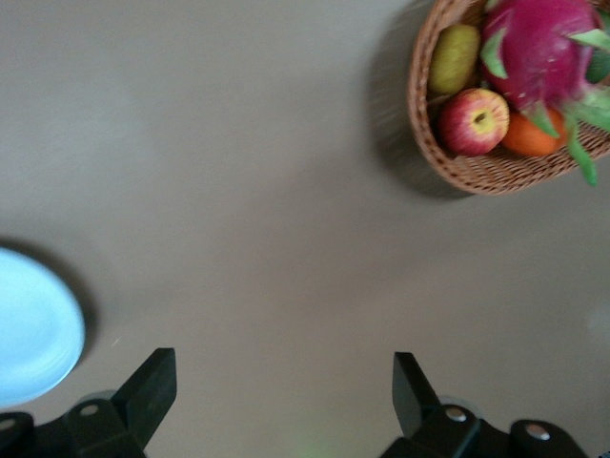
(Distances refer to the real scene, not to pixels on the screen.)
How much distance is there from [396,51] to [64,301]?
0.472 m

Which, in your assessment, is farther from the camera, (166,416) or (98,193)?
(166,416)

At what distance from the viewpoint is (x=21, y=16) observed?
34.6 centimetres

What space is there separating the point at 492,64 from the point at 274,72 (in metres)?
0.221

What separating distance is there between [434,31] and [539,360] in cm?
54.0

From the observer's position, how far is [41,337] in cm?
43.2

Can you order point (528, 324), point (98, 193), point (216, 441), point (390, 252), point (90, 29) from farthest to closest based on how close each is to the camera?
point (528, 324) > point (216, 441) > point (390, 252) > point (98, 193) > point (90, 29)

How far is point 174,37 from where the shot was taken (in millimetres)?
374

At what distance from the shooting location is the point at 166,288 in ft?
1.479

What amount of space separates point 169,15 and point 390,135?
10.62 inches

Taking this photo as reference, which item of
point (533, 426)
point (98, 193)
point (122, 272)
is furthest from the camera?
point (122, 272)

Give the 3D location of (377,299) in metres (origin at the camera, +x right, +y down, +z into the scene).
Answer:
(0.097, 0.091, 0.510)

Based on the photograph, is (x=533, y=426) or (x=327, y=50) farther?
(x=327, y=50)

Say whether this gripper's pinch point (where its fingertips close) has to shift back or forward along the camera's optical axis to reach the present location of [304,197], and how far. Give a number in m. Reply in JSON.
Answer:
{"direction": "forward", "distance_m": 0.284}

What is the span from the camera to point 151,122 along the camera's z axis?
1.289ft

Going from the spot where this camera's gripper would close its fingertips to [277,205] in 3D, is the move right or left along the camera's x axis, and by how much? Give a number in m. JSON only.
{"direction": "left", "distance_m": 0.026}

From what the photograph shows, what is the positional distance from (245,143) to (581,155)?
36.8 cm

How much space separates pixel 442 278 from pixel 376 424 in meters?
0.258

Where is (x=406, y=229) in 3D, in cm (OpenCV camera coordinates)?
(13.0, -0.5, 48.6)

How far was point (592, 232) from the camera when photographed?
0.548m

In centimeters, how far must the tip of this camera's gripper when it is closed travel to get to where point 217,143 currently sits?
31.0

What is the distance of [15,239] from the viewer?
15.85 inches

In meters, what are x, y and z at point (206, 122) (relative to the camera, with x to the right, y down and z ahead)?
(-0.111, -0.121, 0.403)

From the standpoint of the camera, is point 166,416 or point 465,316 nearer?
point 166,416

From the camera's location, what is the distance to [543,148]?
40.8 cm

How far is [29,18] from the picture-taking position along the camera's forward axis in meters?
0.348

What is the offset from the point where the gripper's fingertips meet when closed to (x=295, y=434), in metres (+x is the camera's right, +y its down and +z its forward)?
(-0.008, 0.242, 0.391)
